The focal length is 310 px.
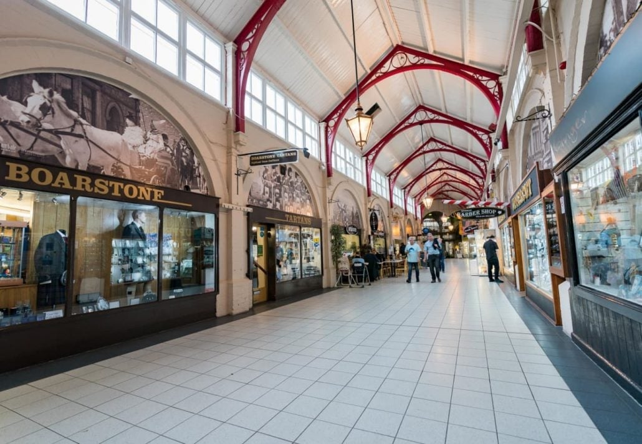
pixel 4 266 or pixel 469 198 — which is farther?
pixel 469 198

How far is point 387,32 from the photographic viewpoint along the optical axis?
32.8ft

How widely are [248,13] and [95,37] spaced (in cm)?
363

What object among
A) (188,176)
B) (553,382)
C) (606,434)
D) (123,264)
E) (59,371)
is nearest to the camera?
(606,434)

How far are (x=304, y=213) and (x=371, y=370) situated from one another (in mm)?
7283

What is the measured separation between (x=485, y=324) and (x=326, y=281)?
6554 mm

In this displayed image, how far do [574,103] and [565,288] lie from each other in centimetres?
255

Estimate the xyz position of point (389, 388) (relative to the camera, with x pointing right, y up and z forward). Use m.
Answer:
(0.62, -1.50, 2.77)

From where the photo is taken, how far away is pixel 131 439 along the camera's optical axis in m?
2.12

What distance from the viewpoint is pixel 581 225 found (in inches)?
129

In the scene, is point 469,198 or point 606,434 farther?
point 469,198

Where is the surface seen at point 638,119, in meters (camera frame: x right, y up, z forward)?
(2.08, 0.67, 2.01)

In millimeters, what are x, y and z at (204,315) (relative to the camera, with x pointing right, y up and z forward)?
(-2299, -1839, 6035)

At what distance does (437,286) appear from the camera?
9828mm

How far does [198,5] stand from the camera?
6.36 metres

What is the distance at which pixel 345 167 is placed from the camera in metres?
13.9

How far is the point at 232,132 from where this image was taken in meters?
6.93

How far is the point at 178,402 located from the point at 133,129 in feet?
14.0

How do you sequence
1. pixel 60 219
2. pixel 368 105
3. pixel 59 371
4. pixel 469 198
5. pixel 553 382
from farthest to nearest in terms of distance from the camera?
pixel 469 198, pixel 368 105, pixel 60 219, pixel 59 371, pixel 553 382

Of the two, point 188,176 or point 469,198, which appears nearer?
point 188,176

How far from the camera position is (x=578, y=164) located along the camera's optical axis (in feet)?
10.3

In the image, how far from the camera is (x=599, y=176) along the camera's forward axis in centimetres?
289

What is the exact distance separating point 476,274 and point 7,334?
1366 centimetres
